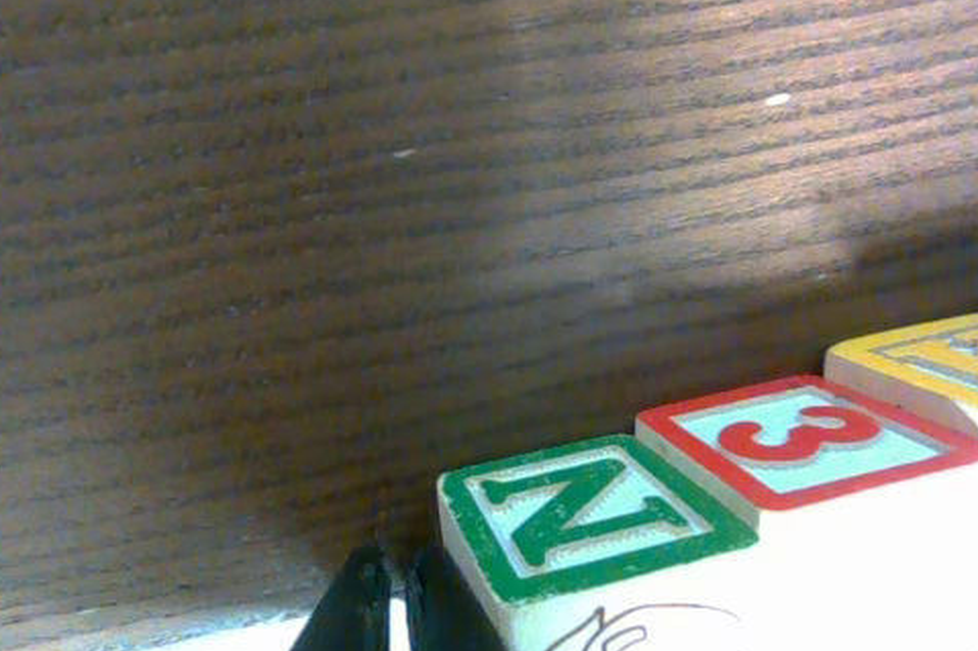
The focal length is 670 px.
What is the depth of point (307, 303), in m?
0.08
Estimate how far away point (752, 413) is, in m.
0.09
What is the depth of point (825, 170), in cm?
9.2
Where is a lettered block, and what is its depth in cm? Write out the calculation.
Pixel: (595, 547)
Edge pixels: (464, 571), (748, 571)
Size in pixels = 748 - 464 = 284 px
Real size ≈ 3.1 cm
Depth = focal length × real size / size in pixels = 670 × 3.1 / 284 = 7.3 cm
